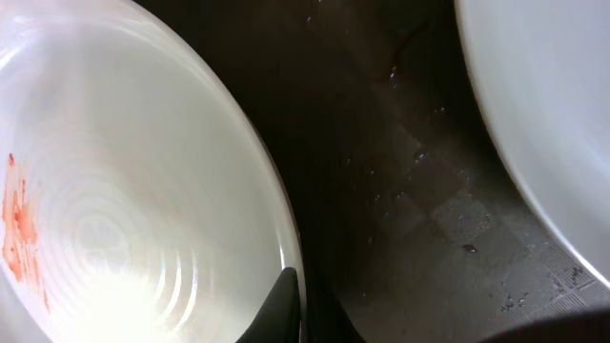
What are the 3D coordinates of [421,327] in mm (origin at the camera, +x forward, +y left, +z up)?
(95, -37, -49)

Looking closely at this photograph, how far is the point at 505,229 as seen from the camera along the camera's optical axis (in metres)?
0.083

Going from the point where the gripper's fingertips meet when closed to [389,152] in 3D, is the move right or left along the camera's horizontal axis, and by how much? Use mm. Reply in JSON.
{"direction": "right", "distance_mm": 25}

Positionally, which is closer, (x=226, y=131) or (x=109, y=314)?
(x=226, y=131)

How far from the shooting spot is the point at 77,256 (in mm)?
149

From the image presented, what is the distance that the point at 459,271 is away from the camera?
8.9 centimetres

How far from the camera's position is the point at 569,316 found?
82mm

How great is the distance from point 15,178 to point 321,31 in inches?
6.46

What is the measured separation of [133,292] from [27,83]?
0.104 m

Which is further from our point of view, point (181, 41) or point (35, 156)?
point (35, 156)

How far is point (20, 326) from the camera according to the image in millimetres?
163

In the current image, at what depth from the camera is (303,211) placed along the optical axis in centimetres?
10.0

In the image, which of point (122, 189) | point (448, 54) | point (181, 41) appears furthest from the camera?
point (122, 189)

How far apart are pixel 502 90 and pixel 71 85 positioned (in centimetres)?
15.5

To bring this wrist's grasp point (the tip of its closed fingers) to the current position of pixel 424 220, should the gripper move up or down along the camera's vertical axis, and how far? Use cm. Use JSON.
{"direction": "up", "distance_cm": 2.0}

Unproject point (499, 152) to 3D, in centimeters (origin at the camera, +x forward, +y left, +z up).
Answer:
(7.5, -4.8, 0.4)

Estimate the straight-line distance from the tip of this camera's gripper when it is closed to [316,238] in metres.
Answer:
0.015

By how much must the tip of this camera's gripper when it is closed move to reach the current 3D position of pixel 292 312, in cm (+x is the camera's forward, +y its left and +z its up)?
(-2.5, 0.2, 0.2)

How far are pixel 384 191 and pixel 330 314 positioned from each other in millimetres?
40

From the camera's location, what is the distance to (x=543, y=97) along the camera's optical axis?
2.63 inches

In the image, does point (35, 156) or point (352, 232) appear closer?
point (352, 232)

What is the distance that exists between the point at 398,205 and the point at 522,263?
36 millimetres

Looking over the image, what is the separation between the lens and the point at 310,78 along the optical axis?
0.092 m

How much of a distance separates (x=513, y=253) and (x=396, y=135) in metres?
0.045

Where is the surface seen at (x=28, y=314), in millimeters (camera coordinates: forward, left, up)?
(162, 145, -77)

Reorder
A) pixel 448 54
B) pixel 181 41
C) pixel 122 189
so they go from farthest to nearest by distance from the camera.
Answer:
1. pixel 122 189
2. pixel 181 41
3. pixel 448 54

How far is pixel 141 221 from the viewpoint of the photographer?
13.3cm
